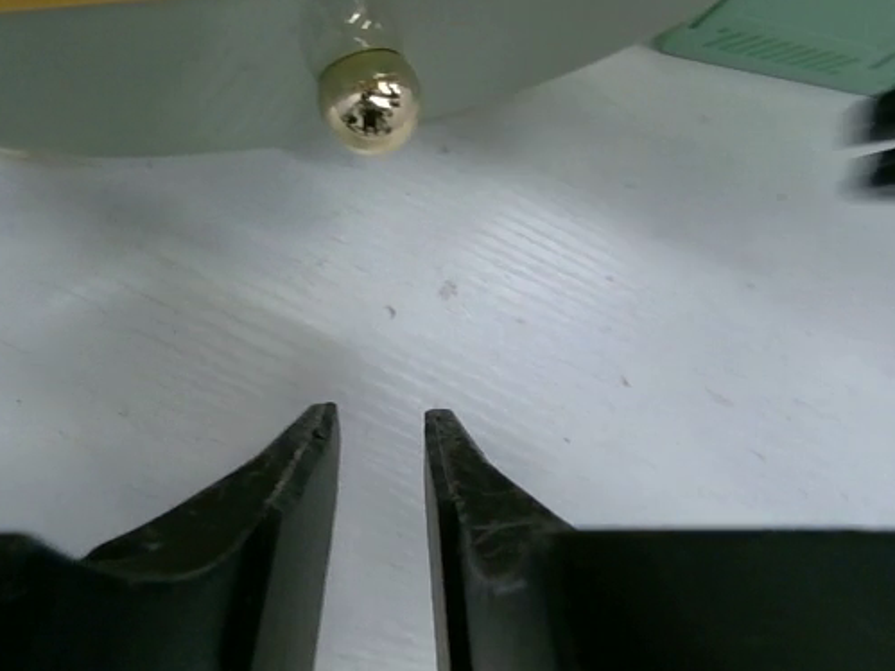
sideways move needed to align with the brass knob seen at (368, 94)? Use a full sentence. -> The lateral offset of the brass knob seen at (368, 94) from the gripper fingertips is 0.002 meters left.
Distance the end effector must still advance to draw level with the brass knob seen at (368, 94)? Use a full sentence. -> Moving straight along its axis, the tool tip reaches the level of the brass knob seen at (368, 94) after 0.047 meters.
